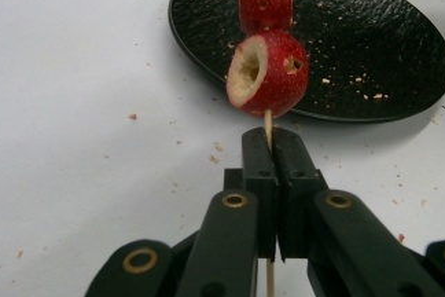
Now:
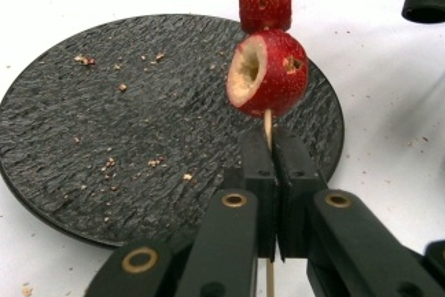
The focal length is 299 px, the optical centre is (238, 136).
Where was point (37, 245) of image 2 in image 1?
[215, 119]
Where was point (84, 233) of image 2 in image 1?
hidden
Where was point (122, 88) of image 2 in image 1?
hidden
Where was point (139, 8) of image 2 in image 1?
out of view
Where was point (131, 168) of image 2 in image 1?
hidden
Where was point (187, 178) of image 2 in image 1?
[325, 81]
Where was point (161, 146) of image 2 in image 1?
hidden
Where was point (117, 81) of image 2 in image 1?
hidden
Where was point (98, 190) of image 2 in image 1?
hidden
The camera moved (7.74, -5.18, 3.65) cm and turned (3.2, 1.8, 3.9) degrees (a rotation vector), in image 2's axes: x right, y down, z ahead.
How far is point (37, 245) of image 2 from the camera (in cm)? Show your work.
Match in image 1: (215, 119)
Lens distortion: small
Without the rotation = (215, 119) rotated by (-3.2, -1.8, -3.9) degrees = (205, 138)
Disparity in x = 205 - 37 = 168 px
Pixels from centre = 205 - 238 = -33 px
Depth = (focal length × move right - pixels from centre × move ahead) / disparity = (299 × 7.74 - (-33) × 3.65) / 168 = (2314.26 - (-120.45)) / 168 = 2434.71 / 168 = 14.5 cm
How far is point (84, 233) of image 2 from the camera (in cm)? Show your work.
Match in image 1: hidden, so can't triangulate
Depth by eye ≈ 12.7 cm
